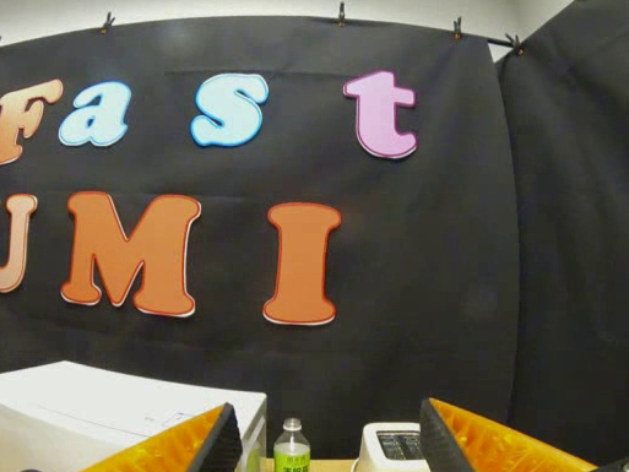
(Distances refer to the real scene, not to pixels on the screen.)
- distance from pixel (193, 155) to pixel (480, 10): 1.748 metres
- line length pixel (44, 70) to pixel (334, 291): 1.096 metres
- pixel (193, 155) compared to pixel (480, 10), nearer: pixel (193, 155)
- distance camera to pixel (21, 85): 0.832 metres
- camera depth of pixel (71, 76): 0.855 metres
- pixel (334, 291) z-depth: 0.825 metres
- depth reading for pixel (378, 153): 0.876 metres
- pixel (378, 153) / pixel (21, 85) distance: 1.081 metres
